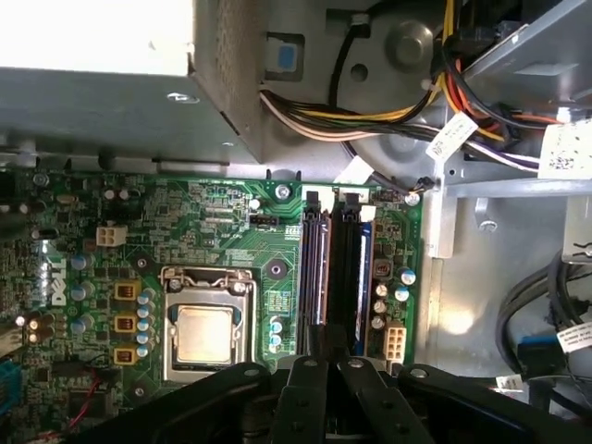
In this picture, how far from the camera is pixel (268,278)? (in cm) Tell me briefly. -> 20.6 centimeters from the camera.
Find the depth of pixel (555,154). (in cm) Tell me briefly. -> That's 10.7 centimeters.
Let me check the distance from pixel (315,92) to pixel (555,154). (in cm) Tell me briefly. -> Approximately 13.1 centimeters.
